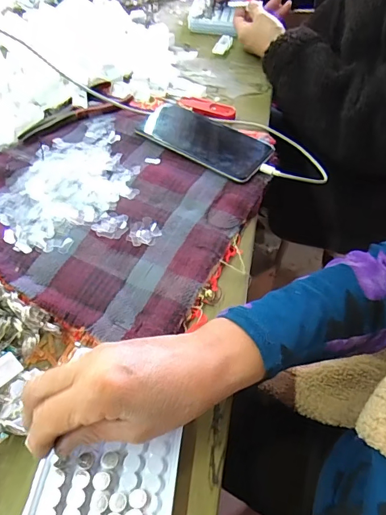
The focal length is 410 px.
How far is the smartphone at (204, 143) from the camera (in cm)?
50.0
